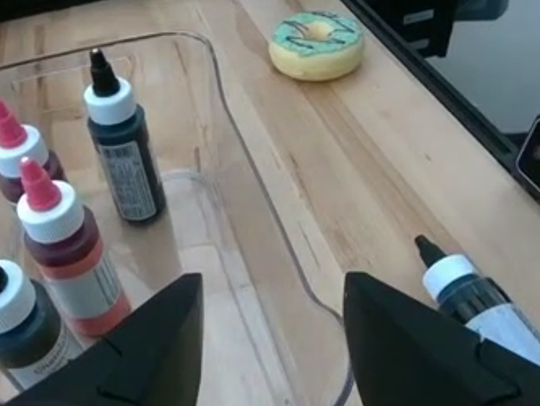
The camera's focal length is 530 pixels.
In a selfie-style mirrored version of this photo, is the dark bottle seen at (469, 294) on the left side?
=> Yes.
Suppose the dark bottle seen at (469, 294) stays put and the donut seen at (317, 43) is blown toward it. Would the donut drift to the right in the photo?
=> Yes.
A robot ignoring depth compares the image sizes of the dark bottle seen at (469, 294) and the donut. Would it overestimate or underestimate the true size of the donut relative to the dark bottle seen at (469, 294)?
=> Underestimate.
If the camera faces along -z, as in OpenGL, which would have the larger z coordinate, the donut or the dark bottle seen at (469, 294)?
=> The dark bottle.
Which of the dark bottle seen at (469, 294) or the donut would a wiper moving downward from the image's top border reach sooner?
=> The donut.
